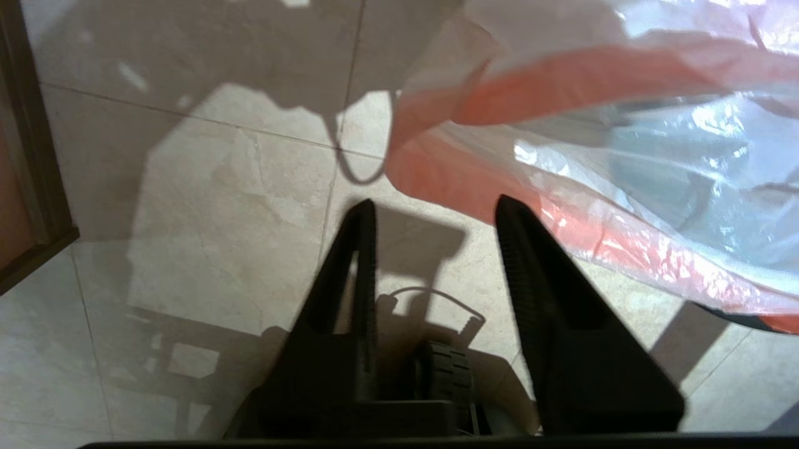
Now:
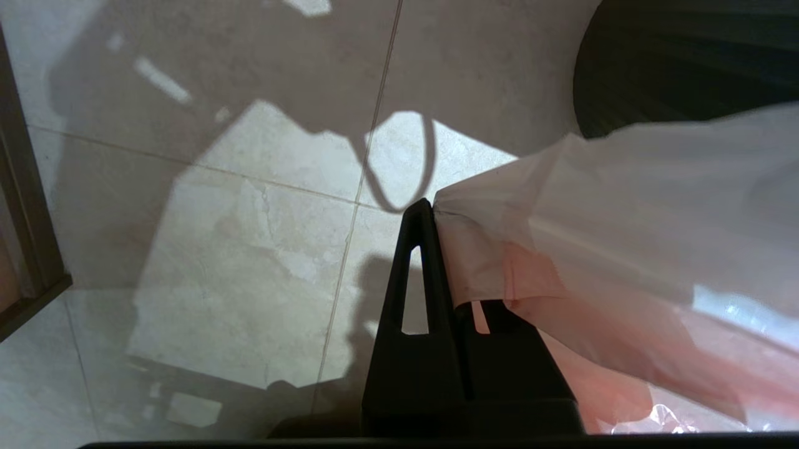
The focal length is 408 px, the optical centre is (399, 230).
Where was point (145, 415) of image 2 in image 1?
[147, 368]
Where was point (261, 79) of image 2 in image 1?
[252, 36]
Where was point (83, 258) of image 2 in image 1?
[89, 211]
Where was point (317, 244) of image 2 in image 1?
[304, 189]
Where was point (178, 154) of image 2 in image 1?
[178, 107]
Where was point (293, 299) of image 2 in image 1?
[284, 243]
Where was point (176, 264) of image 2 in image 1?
[176, 214]
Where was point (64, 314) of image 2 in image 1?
[71, 267]
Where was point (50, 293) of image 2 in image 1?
[61, 242]
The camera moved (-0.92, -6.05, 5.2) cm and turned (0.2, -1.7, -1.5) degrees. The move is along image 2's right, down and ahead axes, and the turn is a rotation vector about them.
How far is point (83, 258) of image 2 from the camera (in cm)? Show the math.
In image 1: (89, 211)
Lens distortion: small
Corrected for the turn = (89, 211) rotated by (-0.2, 1.7, 1.5) degrees = (108, 205)
Shift in y = 205 - 258 = -53 px
Pixels from centre = 205 - 230 = -25 px
Depth = (focal length * move down - pixels from centre * move ahead) / shift = (408 * (-6.05) - (-25) * 5.2) / (-53) = (-2468.4 - (-130)) / (-53) = -2338.4 / (-53) = 44.1 cm
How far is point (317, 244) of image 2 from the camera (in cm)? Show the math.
In image 1: (304, 189)
Lens distortion: small
Corrected for the turn = (304, 189) rotated by (-0.2, 1.7, 1.5) degrees = (318, 188)
Shift in y = 188 - 244 = -56 px
Pixels from centre = 188 - 230 = -42 px
Depth = (focal length * move down - pixels from centre * move ahead) / shift = (408 * (-6.05) - (-42) * 5.2) / (-56) = (-2468.4 - (-218.4)) / (-56) = -2250 / (-56) = 40.2 cm
